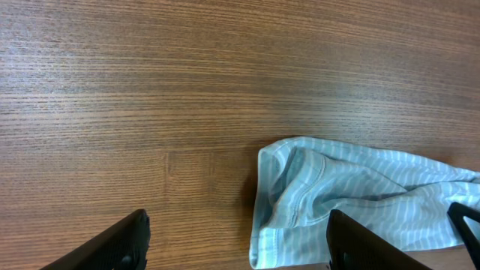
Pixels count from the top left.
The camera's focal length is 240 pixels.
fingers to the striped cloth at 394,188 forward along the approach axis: 13 cm
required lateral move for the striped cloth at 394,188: right
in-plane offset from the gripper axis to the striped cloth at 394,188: right by 16 cm and down by 9 cm
